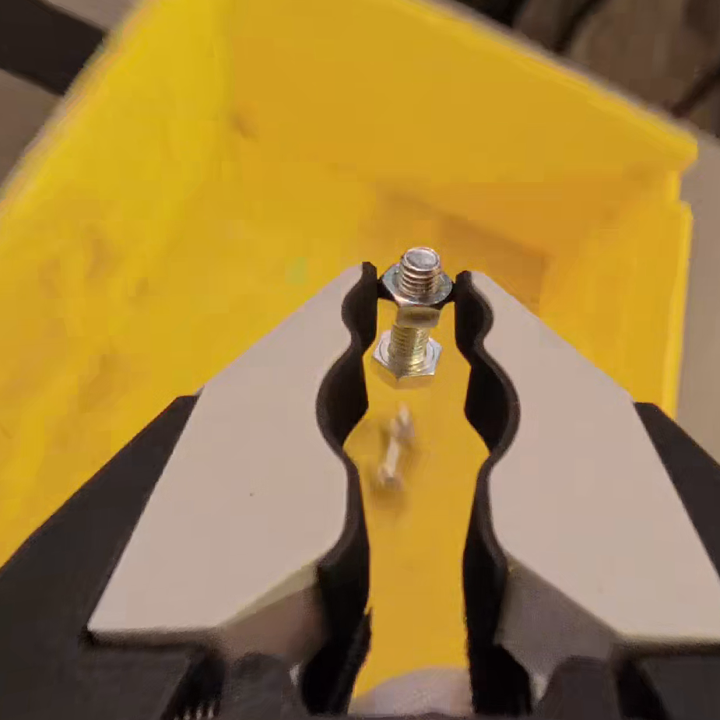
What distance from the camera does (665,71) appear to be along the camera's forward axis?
209.7cm

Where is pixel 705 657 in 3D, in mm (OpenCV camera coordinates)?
(34, 29, 60)

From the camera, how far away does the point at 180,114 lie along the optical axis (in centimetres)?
25.9

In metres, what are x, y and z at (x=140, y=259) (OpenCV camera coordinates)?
(-0.091, -0.043, 0.274)

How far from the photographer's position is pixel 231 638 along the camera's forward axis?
0.215 ft

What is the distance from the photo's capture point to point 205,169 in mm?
306

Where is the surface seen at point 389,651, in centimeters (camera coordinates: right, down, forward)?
(1.4, 11.8, 25.8)

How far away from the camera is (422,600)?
26.7cm

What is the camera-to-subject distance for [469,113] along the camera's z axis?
0.891ft

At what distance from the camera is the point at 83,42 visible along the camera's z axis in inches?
12.63

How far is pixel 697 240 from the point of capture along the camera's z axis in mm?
375

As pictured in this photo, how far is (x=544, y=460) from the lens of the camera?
0.270ft

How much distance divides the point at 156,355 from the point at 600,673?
24.4 centimetres
